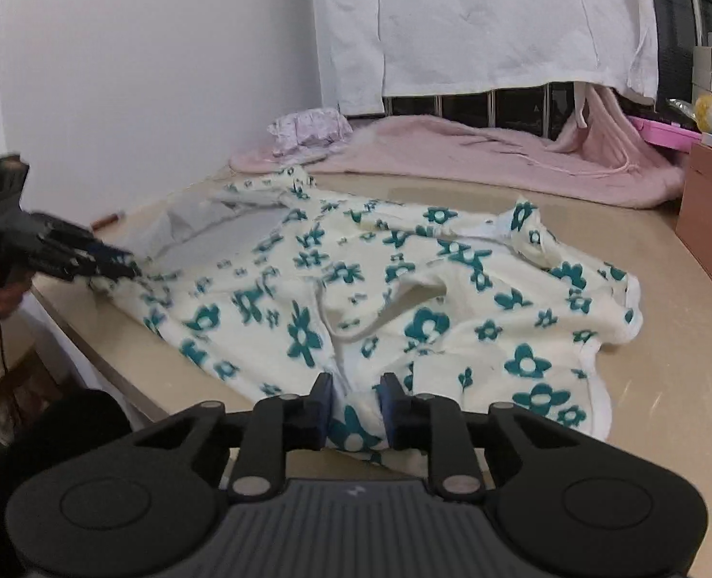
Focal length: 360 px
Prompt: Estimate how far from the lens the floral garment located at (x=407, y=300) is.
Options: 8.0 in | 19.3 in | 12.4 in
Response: 8.0 in

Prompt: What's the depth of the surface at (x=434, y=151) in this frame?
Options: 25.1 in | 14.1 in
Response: 25.1 in

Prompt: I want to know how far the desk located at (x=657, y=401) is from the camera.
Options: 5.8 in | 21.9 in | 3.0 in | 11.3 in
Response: 5.8 in

